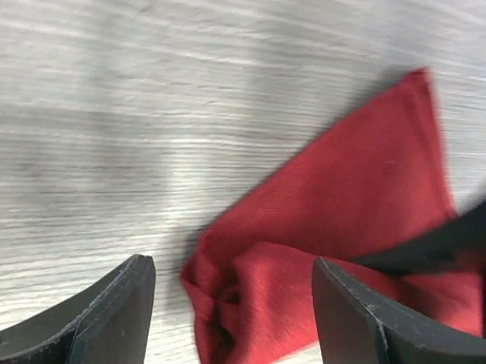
Straight-line range from the fingertips to the dark red cloth napkin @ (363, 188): 13 cm.
